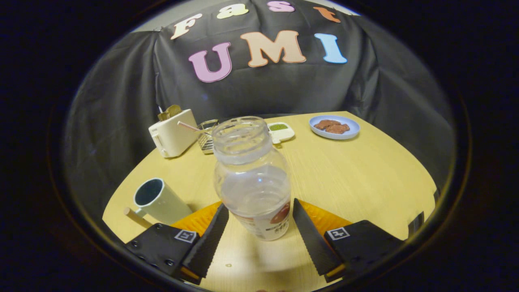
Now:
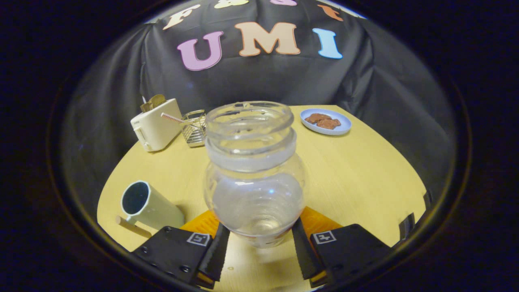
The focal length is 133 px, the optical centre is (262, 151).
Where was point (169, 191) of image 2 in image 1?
[182, 192]
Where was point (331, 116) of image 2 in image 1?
[340, 121]
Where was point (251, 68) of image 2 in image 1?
[261, 79]
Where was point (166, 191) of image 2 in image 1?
[178, 191]
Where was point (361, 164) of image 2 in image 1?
[369, 166]
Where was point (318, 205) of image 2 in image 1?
[322, 206]
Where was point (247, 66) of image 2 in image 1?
[257, 76]
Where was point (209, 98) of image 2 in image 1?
[223, 109]
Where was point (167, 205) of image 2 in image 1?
[177, 200]
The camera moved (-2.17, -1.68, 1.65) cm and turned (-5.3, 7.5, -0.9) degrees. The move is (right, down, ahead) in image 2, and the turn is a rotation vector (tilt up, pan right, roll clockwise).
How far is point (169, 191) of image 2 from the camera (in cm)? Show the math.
In image 1: (182, 192)
Lens distortion: too large to triangulate
Estimated depth ~ 23.8 cm
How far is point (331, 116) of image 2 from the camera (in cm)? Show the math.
In image 1: (340, 121)
Lens distortion: too large to triangulate
Estimated depth ~ 48.2 cm
